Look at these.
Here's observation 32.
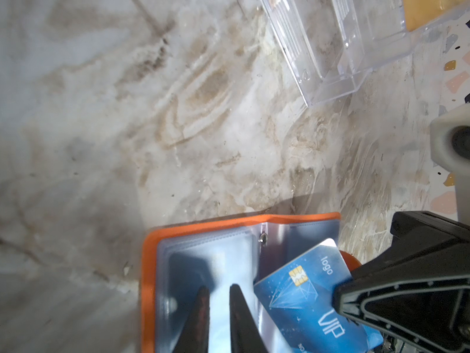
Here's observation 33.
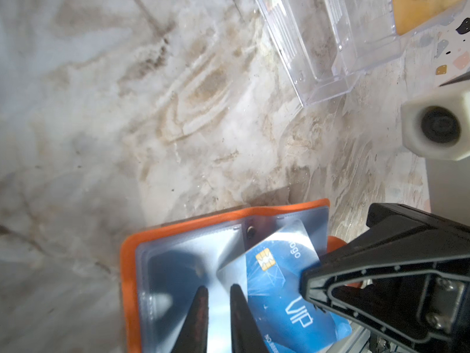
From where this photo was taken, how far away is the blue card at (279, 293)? About 12cm.
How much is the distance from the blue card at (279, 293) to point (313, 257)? About 3cm.
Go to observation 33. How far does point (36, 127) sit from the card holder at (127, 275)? About 6cm.
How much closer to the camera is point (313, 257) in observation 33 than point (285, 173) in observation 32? 3cm.
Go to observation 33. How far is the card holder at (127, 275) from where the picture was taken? About 8cm.
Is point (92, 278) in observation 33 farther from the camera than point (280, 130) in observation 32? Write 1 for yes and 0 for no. 0
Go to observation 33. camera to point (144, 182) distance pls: About 8cm.
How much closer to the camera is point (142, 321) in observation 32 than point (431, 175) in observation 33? 5cm.
